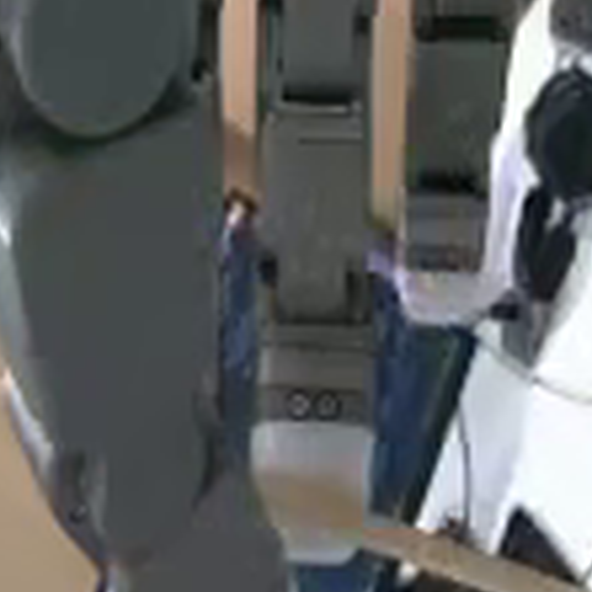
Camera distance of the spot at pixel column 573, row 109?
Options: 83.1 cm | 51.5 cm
83.1 cm
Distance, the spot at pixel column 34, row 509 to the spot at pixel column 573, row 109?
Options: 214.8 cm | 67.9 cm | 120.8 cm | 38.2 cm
214.8 cm
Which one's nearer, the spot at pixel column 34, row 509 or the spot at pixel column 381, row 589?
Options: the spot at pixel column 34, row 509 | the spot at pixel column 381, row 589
the spot at pixel column 381, row 589
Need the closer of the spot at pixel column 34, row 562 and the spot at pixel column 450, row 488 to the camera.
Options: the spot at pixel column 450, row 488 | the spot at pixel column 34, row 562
the spot at pixel column 450, row 488
